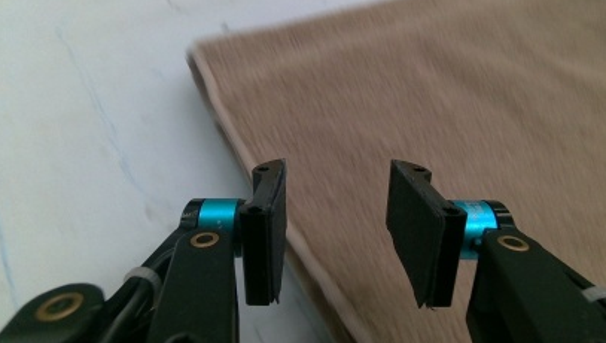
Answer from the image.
**What's the distance to point [17, 190] from the camera position?**
About 5.5 inches.

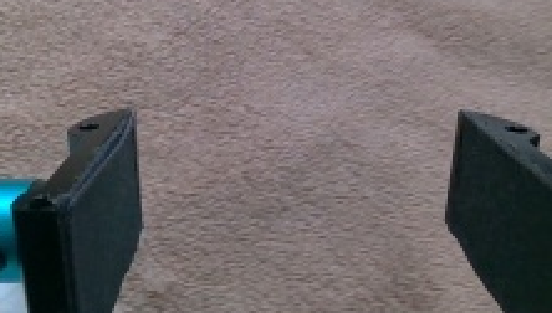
**What's the distance to point [336, 232] from the camera position?**
About 6.1 inches.

